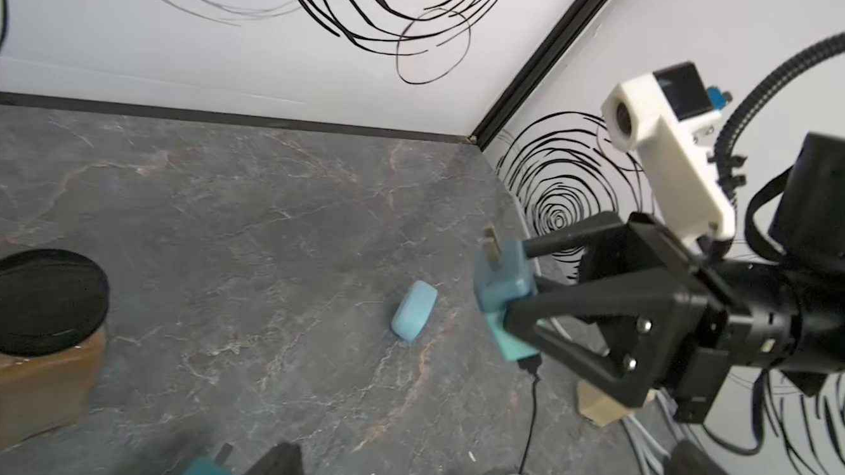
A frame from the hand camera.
In the camera's view, which way, left or right, should the black lid at (37, 345) be pushed to move it away from the gripper?
=> Left
If a flashlight at the blue plug adapter at (502, 286) were aimed straight at the black lid at (37, 345), which way across the photo would its beam point, left or right?
=> Left
